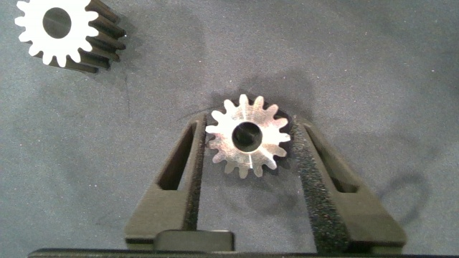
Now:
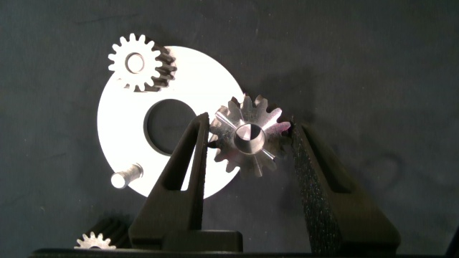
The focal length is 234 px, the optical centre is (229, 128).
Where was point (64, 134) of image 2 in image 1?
out of view
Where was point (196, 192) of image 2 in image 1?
on the gripper
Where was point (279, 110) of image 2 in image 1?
moved
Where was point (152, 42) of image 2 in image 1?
out of view
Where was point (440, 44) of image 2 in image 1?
out of view
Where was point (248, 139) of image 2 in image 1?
moved
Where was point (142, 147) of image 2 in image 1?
out of view
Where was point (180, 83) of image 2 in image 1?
out of view
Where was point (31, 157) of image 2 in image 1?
out of view
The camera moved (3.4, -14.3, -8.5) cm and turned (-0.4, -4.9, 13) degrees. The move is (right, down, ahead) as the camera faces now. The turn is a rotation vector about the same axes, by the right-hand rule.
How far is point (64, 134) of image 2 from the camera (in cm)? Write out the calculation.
Match in image 1: out of view, so can't triangulate
Estimated depth ≈ 21.4 cm
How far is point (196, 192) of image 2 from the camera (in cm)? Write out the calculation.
Match in image 1: it moves with the camera, so can't triangulate
Estimated depth ≈ 7.7 cm
